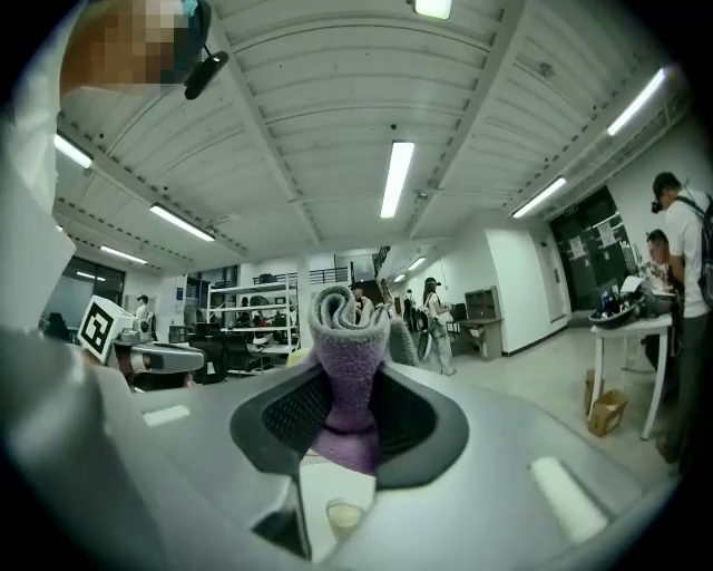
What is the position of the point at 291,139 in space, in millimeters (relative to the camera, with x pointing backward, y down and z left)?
(-1453, -1520, 651)

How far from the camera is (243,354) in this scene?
2.34 metres

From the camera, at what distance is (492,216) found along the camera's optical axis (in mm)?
2820

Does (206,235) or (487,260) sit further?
(487,260)

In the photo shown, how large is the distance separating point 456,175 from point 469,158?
1.151 feet

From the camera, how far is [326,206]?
8.980ft

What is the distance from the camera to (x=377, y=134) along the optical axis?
4.903ft

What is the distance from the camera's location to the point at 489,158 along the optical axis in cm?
168.3

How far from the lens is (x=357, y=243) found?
3.88 meters

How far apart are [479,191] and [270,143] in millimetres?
3268

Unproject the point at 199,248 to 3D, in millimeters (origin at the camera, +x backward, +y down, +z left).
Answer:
(-3321, -816, 3762)

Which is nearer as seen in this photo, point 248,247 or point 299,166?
point 299,166

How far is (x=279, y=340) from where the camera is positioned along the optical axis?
3.51 m

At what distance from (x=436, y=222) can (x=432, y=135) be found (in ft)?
7.25

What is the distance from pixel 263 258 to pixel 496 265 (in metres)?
5.13

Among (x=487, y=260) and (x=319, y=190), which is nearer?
(x=319, y=190)

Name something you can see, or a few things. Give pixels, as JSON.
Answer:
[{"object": "fuzzy purple cloth", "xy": [347, 335]}]

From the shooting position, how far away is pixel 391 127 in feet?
4.60
